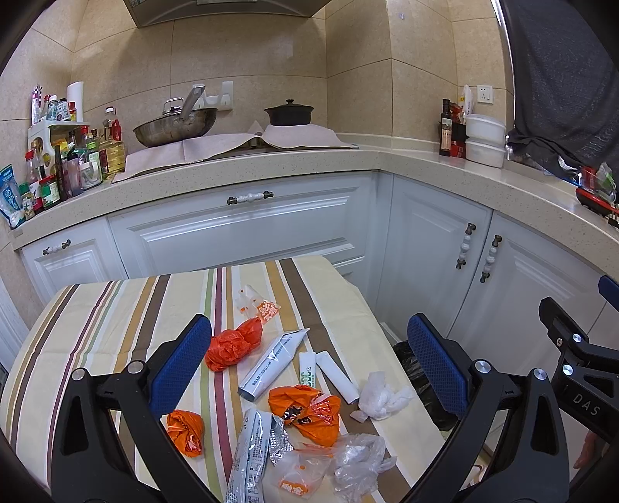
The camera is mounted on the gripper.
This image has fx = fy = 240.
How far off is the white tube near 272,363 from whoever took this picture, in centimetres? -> 27.2 centimetres
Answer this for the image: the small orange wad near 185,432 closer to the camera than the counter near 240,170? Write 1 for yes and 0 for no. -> 1
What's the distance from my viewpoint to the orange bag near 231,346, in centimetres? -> 26.3 centimetres
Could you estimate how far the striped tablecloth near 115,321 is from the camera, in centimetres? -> 33.4 centimetres
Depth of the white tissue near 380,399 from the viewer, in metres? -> 0.209 metres
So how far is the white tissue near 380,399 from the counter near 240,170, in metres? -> 0.537 metres
